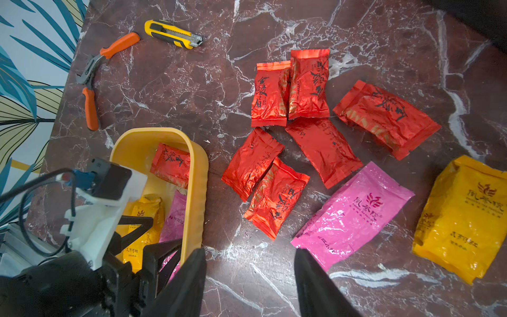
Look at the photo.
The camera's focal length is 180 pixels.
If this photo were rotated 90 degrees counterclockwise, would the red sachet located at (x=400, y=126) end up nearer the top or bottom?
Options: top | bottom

top

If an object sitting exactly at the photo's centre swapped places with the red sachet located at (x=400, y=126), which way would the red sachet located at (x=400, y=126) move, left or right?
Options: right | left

left

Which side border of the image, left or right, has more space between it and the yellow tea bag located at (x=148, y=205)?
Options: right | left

right

